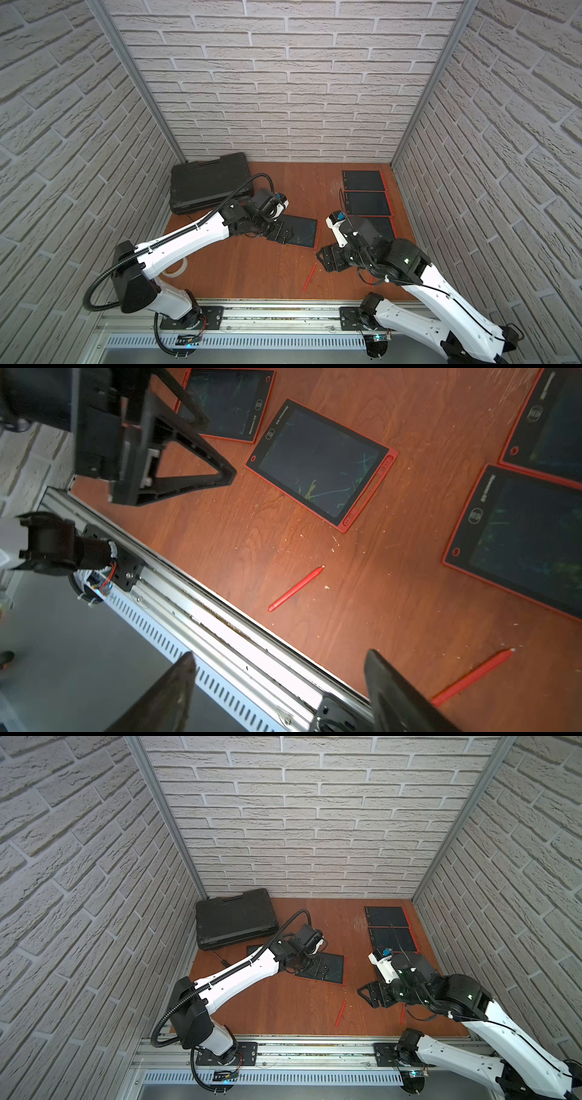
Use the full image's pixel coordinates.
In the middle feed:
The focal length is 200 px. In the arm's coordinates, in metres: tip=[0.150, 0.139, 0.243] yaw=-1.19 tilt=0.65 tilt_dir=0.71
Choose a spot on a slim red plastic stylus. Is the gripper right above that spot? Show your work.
Slim red plastic stylus: at (296, 588)
Where the gripper would land: (320, 605)
Offset right in the picture ~ -0.038 m
Offset up in the picture ~ 0.025 m
Picture right, in the arm's axes = (cos(yaw), sin(yaw)) = (cos(-1.19), sin(-1.19)) = (0.372, -0.928)
Picture up, in the arm's axes = (-sin(yaw), cos(yaw)) = (0.928, 0.372)
Move = offset right * picture right + offset up * picture up = -0.038 * (0.372, -0.928) + 0.025 * (0.928, 0.372) = (0.009, 0.045) m
Goal = tip + move = (0.150, 0.139) + (0.009, 0.045) = (0.159, 0.184) m
Length of the move = sqrt(0.009**2 + 0.045**2) = 0.046 m
Lined up (within 0.02 m)? 0.046 >= 0.02, so no
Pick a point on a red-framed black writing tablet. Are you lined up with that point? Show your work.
Red-framed black writing tablet: at (319, 463)
Where the gripper would land: (320, 605)
Offset right in the picture ~ 0.002 m
Offset up in the picture ~ 0.222 m
Picture right, in the arm's axes = (cos(yaw), sin(yaw)) = (cos(-1.19), sin(-1.19)) = (0.372, -0.928)
Picture up, in the arm's axes = (-sin(yaw), cos(yaw)) = (0.928, 0.372)
Move = offset right * picture right + offset up * picture up = 0.002 * (0.372, -0.928) + 0.222 * (0.928, 0.372) = (0.207, 0.081) m
Goal = tip + move = (0.150, 0.139) + (0.207, 0.081) = (0.357, 0.220) m
Length of the move = sqrt(0.207**2 + 0.081**2) = 0.222 m
Lined up (within 0.02 m)? 0.222 >= 0.02, so no
